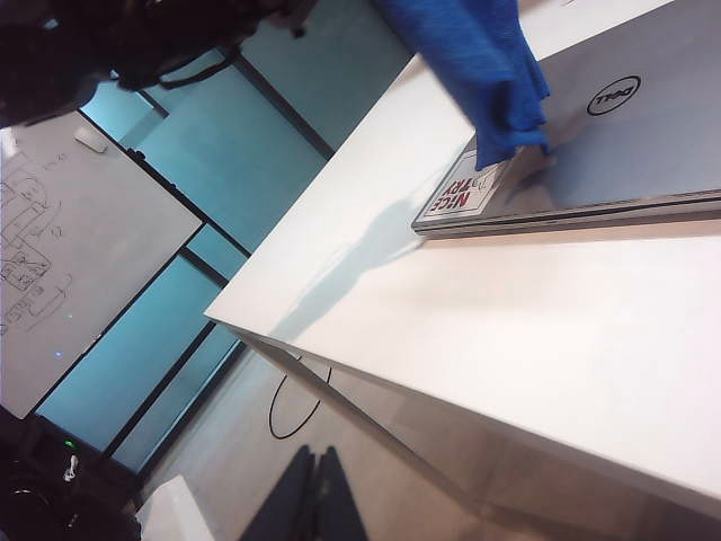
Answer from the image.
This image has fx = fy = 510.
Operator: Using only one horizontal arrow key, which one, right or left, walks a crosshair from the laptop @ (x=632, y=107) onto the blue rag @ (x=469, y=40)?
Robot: Left
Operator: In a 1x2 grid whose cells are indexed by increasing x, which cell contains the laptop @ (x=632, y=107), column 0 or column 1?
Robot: Column 1
